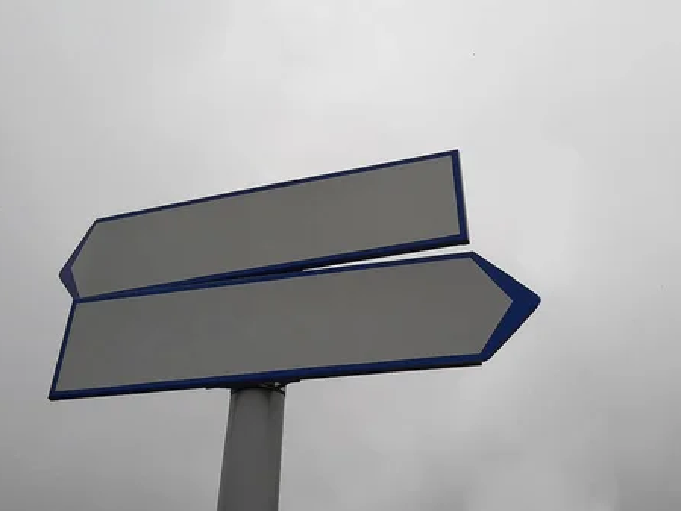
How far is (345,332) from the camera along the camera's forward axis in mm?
1793

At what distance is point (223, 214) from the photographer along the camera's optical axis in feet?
7.20

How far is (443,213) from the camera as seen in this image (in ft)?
6.34

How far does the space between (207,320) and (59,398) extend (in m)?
0.56

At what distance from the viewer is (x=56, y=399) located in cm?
202

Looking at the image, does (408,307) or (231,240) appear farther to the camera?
(231,240)

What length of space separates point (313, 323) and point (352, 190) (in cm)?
50

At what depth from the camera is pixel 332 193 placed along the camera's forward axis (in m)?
2.09

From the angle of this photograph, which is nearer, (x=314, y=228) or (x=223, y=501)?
(x=223, y=501)

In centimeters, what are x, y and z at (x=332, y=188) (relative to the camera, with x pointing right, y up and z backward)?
(-3, 23, -210)

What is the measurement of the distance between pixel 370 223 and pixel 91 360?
1.01 meters

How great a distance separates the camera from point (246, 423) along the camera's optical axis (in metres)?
1.82

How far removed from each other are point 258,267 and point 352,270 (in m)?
0.34

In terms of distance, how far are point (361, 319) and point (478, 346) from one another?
34 centimetres

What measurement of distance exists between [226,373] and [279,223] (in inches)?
21.4

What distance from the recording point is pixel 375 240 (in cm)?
195

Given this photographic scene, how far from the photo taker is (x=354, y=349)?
5.78ft

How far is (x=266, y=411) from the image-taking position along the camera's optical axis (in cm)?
184

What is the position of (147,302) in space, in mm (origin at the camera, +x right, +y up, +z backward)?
(-635, -155, -2048)

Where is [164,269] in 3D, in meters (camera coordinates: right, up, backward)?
(-0.61, -0.05, -2.17)

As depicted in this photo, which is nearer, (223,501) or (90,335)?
(223,501)
